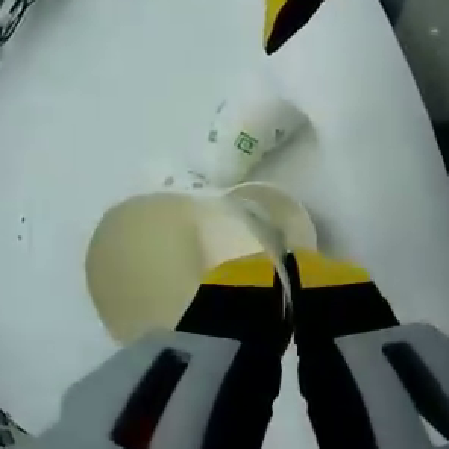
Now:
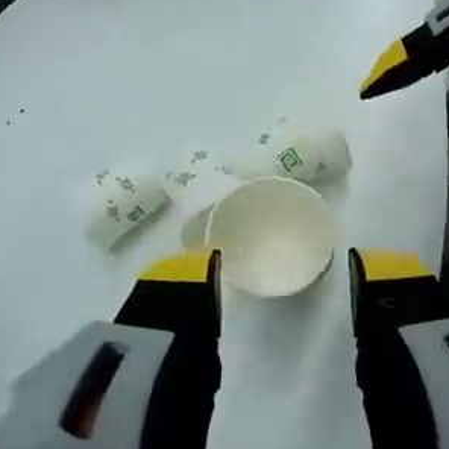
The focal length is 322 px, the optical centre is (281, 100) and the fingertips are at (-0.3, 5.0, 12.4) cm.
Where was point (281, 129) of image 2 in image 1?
[222, 120]
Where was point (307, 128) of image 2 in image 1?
[246, 107]
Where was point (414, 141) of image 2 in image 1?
[360, 56]
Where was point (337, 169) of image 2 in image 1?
[296, 126]
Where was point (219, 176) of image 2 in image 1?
[195, 194]
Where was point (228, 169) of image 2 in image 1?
[199, 172]
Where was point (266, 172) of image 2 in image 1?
[231, 165]
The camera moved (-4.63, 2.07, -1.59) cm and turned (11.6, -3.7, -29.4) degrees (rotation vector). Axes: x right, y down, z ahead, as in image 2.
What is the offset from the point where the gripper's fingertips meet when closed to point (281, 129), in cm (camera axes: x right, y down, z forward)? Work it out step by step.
Match in image 1: (222, 120)
Lens distortion: small
Without the rotation = (222, 120) rotated by (-11.6, 3.7, 29.4) degrees = (223, 156)
Disparity in x = 223 − 281 = -58 px
Pixels from centre = 223 − 281 = -58 px
Depth = (focal length × move right − pixels from centre × move ahead) / disparity = (322 × (-4.63) − (-58) × (-1.59)) / (-58) = (-1490.86 − 92.22) / (-58) = -1583.08 / (-58) = 27.3 cm
Right of the camera = (x − centre x) × depth / focal length = (281 − 281) × 27.3 / 322 = 0.0 cm
Down from the camera = (y − centre y) × depth / focal length = (129 − 100) × 27.3 / 322 = 2.5 cm
From the fingertips = (right, down, depth) − fingertips = (0.0, 2.5, 27.3) − (-0.3, 5.0, 12.4) = (0.3, -2.5, 14.9) cm
Is that point where the fingertips would close? no
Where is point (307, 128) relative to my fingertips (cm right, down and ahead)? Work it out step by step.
Match in image 1: (246, 107)
Lens distortion: small
Without the rotation = (246, 107) rotated by (-11.6, 3.7, 29.4) degrees = (250, 157)
Disparity in x = 250 − 307 = -57 px
Pixels from centre = 250 − 281 = -31 px
Depth = (focal length × move right − pixels from centre × move ahead) / disparity = (322 × (-4.63) − (-31) × (-1.59)) / (-57) = (-1490.86 − 49.29) / (-57) = -1540.15 / (-57) = 27.0 cm
Right of the camera = (x − centre x) × depth / focal length = (307 − 281) × 27.0 / 322 = 2.2 cm
Down from the camera = (y − centre y) × depth / focal length = (128 − 100) × 27.0 / 322 = 2.3 cm
From the fingertips = (right, down, depth) − fingertips = (2.2, 2.3, 27.0) − (-0.3, 5.0, 12.4) = (2.5, -2.7, 14.6) cm
Is that point where the fingertips would close? no
